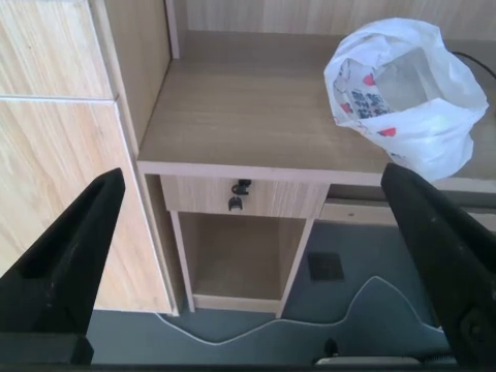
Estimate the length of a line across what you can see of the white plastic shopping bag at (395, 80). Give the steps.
Real span ≈ 25.1 cm
Endpoints: (340, 45), (469, 129)
Apparent span = √((469 - 340)² + (129 - 45)²) = 154 px
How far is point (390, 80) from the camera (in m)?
0.65
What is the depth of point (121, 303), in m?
0.91
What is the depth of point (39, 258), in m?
0.09
